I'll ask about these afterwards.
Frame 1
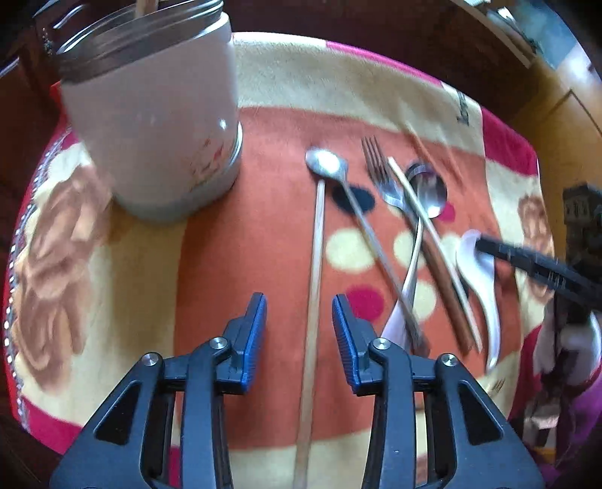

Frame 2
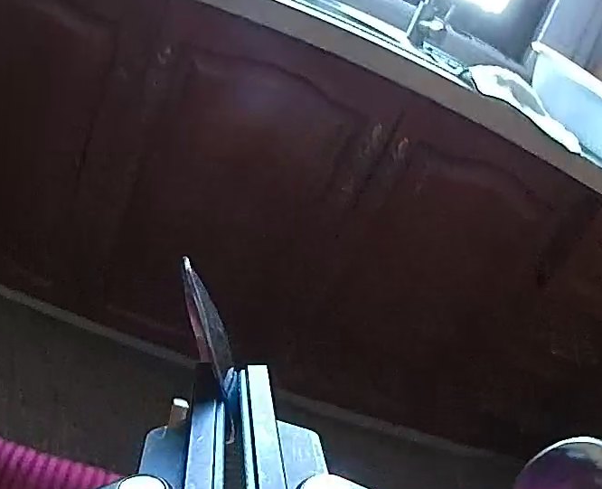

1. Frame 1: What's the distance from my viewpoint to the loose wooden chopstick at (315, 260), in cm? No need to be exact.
15cm.
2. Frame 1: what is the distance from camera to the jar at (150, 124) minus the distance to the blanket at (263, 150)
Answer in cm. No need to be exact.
-10cm.
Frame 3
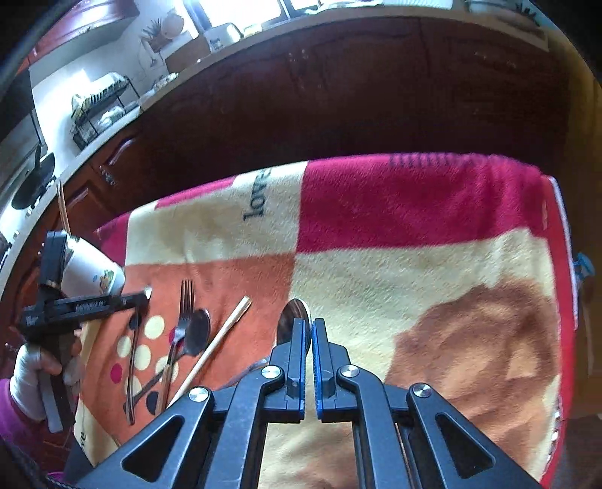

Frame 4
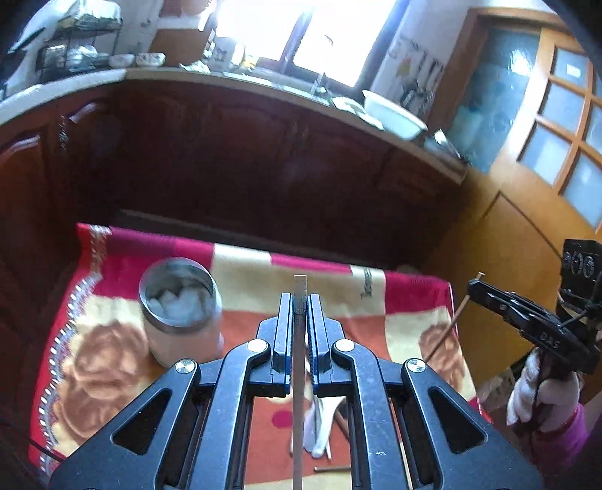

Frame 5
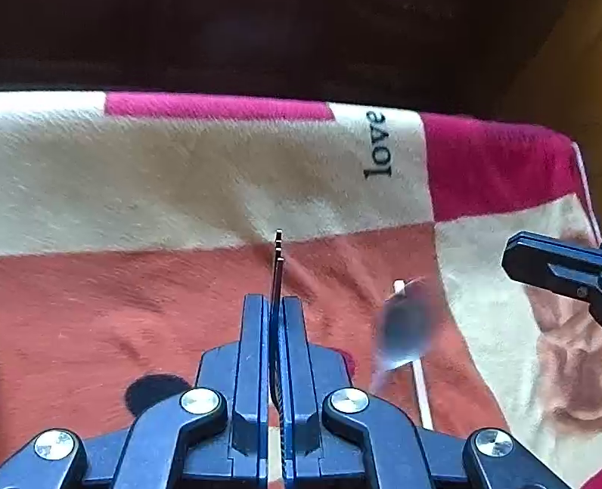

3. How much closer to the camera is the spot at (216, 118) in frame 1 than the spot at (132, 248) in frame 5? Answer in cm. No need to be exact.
16cm.
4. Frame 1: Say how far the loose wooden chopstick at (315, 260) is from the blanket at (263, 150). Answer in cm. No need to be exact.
10cm.
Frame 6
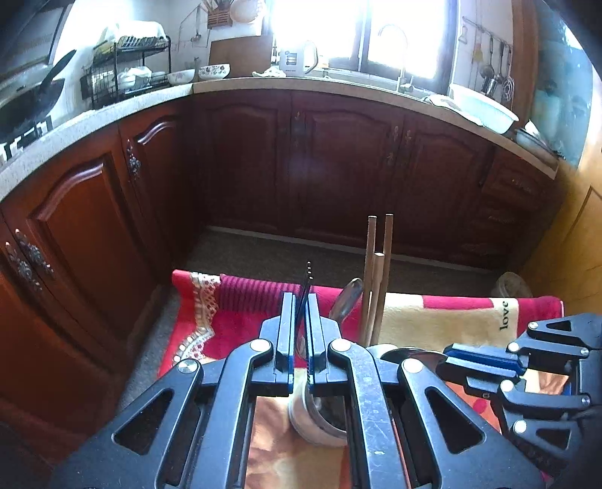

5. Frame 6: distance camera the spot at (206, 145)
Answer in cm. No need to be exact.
85cm.
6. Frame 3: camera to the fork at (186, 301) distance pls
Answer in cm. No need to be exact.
24cm.
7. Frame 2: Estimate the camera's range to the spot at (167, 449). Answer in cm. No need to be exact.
9cm.
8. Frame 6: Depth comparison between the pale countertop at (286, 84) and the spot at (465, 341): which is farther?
The pale countertop at (286, 84).
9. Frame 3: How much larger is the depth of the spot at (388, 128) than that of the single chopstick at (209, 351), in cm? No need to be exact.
51cm.
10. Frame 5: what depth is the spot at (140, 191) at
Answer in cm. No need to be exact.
27cm.
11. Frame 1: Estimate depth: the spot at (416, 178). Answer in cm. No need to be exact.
18cm.
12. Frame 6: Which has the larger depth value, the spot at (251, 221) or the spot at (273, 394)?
The spot at (251, 221).
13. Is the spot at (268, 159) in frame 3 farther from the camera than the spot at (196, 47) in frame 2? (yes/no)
Yes.
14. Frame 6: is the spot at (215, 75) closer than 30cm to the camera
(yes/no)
No.
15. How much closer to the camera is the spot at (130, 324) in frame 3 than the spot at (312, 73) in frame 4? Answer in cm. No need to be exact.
90cm.
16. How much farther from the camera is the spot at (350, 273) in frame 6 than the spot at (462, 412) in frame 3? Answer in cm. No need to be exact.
95cm.
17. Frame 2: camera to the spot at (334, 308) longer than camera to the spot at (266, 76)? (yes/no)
Yes.
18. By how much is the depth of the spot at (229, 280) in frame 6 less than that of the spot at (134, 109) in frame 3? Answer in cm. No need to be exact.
60cm.
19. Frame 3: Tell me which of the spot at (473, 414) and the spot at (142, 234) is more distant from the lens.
The spot at (142, 234).
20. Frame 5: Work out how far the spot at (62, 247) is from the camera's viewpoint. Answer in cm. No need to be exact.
24cm.
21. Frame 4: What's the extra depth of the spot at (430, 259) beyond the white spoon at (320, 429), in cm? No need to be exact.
96cm.
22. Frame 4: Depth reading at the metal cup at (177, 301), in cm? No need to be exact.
22cm.
